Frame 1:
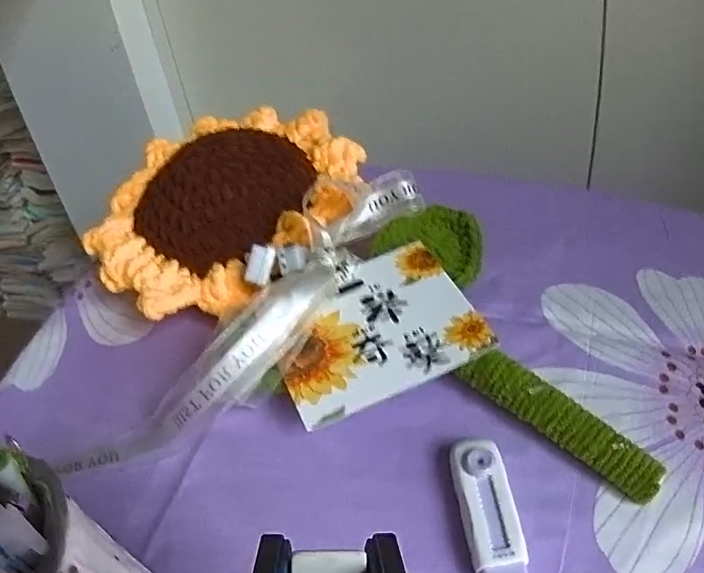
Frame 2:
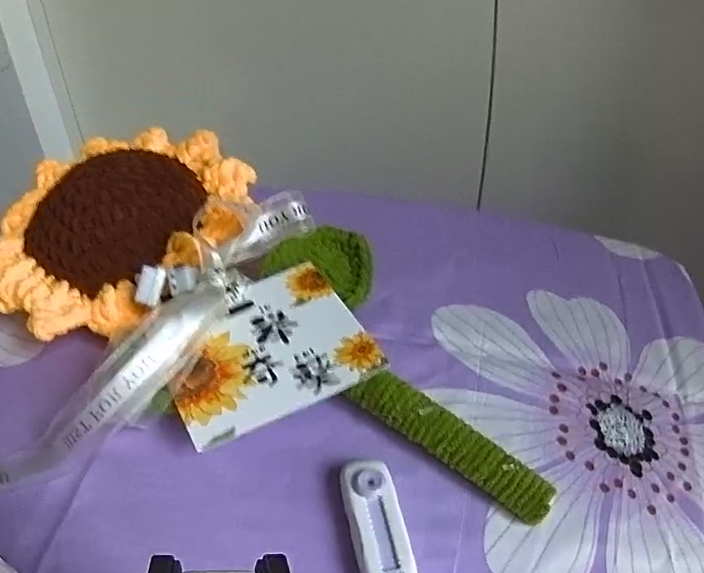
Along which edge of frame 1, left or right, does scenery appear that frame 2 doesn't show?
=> Left.
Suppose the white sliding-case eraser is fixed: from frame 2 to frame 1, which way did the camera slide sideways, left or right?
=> Left.
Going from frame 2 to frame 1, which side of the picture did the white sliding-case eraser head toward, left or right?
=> Right.
